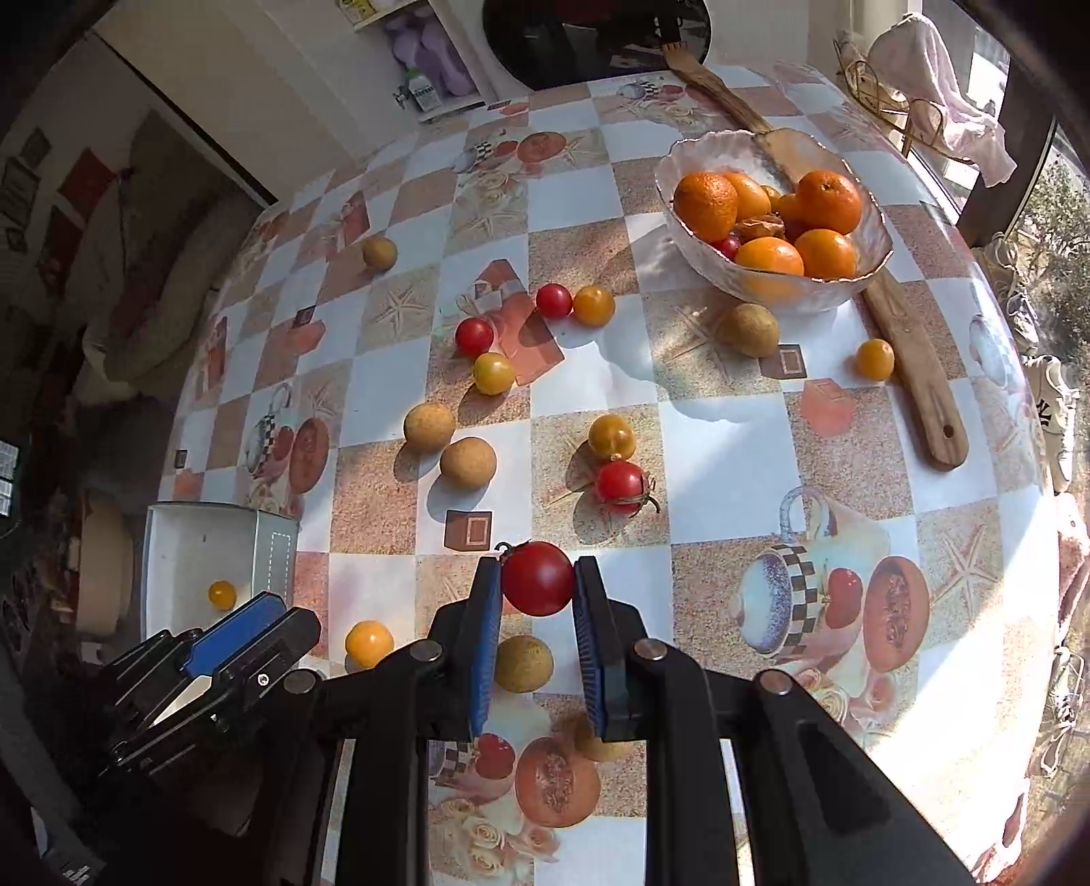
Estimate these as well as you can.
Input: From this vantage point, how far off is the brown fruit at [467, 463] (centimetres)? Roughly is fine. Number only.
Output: 19
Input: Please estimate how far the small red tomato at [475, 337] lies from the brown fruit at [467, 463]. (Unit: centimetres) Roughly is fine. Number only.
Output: 7
